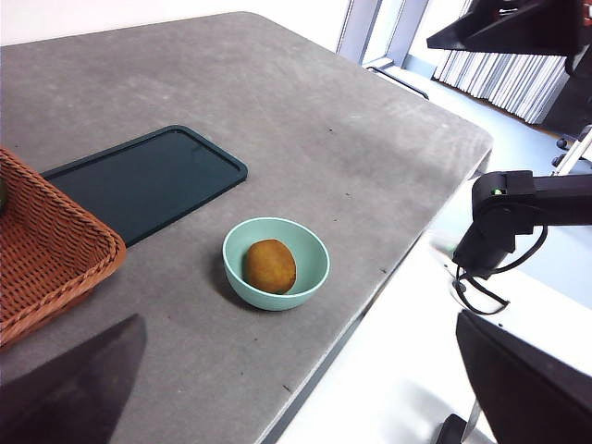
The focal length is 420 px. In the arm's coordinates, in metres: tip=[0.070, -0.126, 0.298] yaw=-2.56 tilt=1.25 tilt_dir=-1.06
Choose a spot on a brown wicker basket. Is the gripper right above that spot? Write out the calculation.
Brown wicker basket: pixel (47, 250)
Spot straight below the gripper: below the image
Gap right in the image ≈ -0.223 m
Gap up in the image ≈ 0.256 m
Image right, in the arm's axes = (cos(yaw), sin(yaw)) = (cos(-2.56), sin(-2.56)) = (-0.836, -0.549)
Image up, in the arm's axes = (-sin(yaw), cos(yaw)) = (0.549, -0.836)
Move = gap right × image right + gap up × image up = -0.223 × (-0.836, -0.549) + 0.256 × (0.549, -0.836) = (0.327, -0.092) m
New position = tip + move = (0.070, -0.126) + (0.327, -0.092) = (0.397, -0.218) m
Distance to move = √(0.327² + (-0.092)²) = 0.340 m
Lined up (within 0.02 m)? 0.340 ≥ 0.02, so no
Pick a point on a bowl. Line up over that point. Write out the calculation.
Bowl: pixel (313, 252)
Spot straight below the gripper: below the image
Gap right in the image ≈ 0.062 m
Gap up in the image ≈ 0.287 m
Image right, in the arm's axes = (cos(yaw), sin(yaw)) = (cos(-2.56), sin(-2.56)) = (-0.836, -0.549)
Image up, in the arm's axes = (-sin(yaw), cos(yaw)) = (0.549, -0.836)
Move = gap right × image right + gap up × image up = 0.062 × (-0.836, -0.549) + 0.287 × (0.549, -0.836) = (0.106, -0.274) m
New position = tip + move = (0.070, -0.126) + (0.106, -0.274) = (0.176, -0.400) m
Distance to move = √(0.106² + (-0.274)²) = 0.294 m
Already lined up (within 0.02 m)? 0.294 ≥ 0.02, so no
